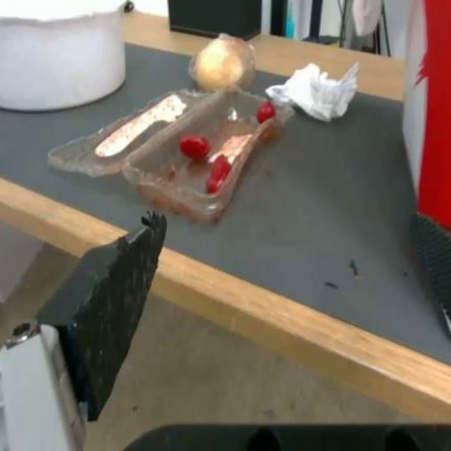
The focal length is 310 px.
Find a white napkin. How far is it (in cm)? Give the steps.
Location: (324, 98)
Opposite edges: (266, 93), (355, 91)
Span in pixels = sqrt((355 - 266)**2 + (93 - 91)**2) = 89 px
Real span ~ 13.7 cm
Distance = focal length * real span / span in pixels = 310 * 13.7 / 89 = 47.7 cm
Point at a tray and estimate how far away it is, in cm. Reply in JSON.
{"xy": [167, 186], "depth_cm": 26.8}
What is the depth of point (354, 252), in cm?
27.1
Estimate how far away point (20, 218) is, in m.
0.290
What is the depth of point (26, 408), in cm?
6.1
